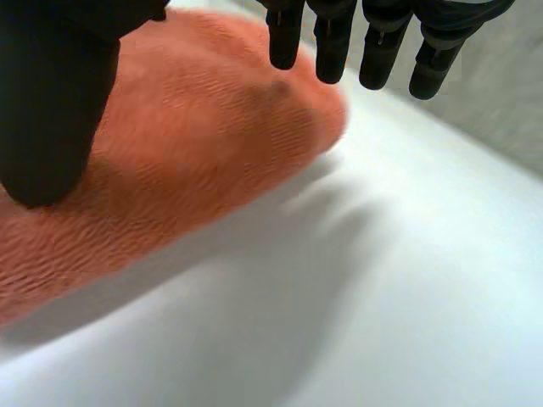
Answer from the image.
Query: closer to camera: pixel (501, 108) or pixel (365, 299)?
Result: Pixel (365, 299)
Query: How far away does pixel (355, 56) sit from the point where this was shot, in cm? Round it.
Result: 62 centimeters
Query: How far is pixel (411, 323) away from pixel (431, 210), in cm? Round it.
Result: 13 centimeters
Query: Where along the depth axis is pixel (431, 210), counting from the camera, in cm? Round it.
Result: 26 centimeters
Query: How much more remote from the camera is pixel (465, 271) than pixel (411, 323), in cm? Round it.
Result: 5 centimeters
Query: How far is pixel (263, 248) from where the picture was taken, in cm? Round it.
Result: 17 centimeters
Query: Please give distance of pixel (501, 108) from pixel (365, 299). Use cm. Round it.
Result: 47 centimeters
